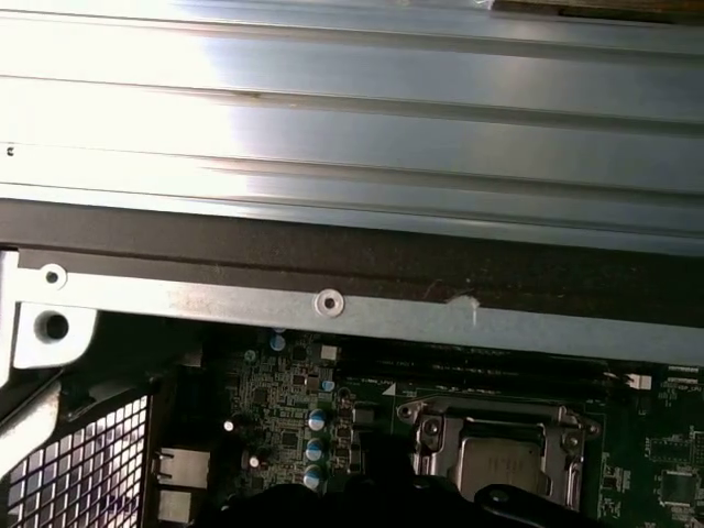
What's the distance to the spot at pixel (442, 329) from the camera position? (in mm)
75 millimeters

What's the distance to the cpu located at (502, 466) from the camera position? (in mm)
211 millimeters

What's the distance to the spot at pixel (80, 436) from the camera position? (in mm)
144 millimeters

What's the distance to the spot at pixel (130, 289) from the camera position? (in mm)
77 millimeters

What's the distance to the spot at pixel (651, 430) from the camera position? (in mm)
218 millimeters

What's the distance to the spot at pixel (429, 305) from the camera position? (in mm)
75 millimeters

